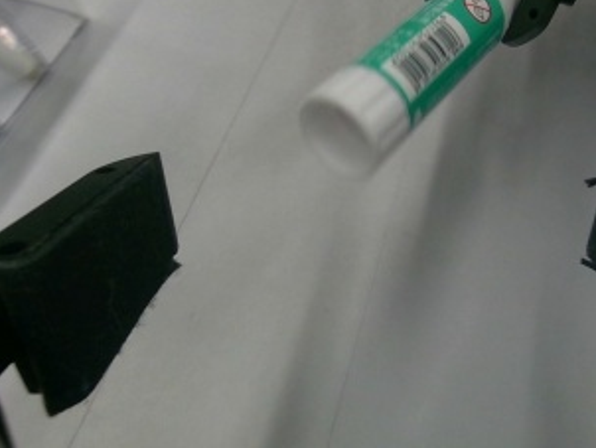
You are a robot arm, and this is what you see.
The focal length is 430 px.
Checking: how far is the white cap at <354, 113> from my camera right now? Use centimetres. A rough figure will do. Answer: About 11 centimetres.
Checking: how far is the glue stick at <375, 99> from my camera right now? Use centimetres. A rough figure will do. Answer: About 11 centimetres.
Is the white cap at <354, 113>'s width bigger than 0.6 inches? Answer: yep
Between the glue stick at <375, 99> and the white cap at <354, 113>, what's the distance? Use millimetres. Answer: About 7 millimetres, straight-line.
